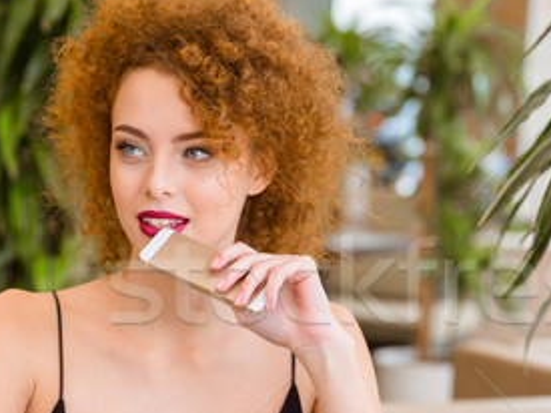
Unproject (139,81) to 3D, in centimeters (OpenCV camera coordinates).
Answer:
(-16, -15, 168)

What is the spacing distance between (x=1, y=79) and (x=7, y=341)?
2.21 m

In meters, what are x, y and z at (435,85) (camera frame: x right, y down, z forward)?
(0.73, -0.55, 6.27)

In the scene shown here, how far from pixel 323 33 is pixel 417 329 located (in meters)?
1.65

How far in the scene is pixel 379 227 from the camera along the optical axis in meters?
8.24

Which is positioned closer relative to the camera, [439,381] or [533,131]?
[439,381]

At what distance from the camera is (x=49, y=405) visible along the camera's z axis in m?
1.59

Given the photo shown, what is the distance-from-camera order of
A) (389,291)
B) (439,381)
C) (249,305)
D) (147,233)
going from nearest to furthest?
1. (249,305)
2. (147,233)
3. (439,381)
4. (389,291)

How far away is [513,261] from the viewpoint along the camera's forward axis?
5.75 meters

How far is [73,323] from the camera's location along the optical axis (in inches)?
64.6

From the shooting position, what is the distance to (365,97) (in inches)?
260

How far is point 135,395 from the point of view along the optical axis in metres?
1.62

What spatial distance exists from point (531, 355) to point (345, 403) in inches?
108

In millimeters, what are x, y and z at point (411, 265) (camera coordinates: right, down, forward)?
(577, 250, 5792)

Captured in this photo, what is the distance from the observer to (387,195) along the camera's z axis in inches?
309

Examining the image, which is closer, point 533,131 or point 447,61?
point 447,61

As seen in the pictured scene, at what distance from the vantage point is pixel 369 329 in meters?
7.10

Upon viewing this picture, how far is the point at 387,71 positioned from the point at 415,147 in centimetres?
55

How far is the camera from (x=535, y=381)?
13.2 ft

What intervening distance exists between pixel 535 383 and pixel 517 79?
259 centimetres

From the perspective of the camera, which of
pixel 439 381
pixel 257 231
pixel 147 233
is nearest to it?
pixel 147 233

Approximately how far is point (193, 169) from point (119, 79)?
0.23 metres
